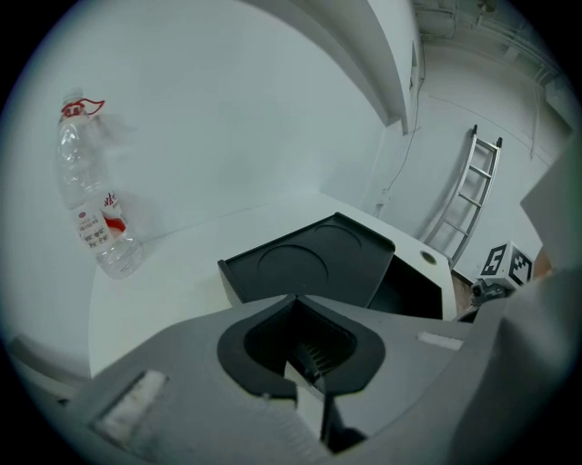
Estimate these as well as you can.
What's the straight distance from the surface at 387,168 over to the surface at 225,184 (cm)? approximately 169.1 centimeters
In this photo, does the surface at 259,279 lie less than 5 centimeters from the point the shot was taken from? no
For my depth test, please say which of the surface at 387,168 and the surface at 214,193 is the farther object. the surface at 387,168
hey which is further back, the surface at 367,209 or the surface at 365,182 the surface at 367,209
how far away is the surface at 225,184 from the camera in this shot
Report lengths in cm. approximately 31.0 centimeters
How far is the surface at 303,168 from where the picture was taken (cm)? approximately 47.5 centimeters
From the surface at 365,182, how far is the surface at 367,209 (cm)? approximately 57.5 centimeters
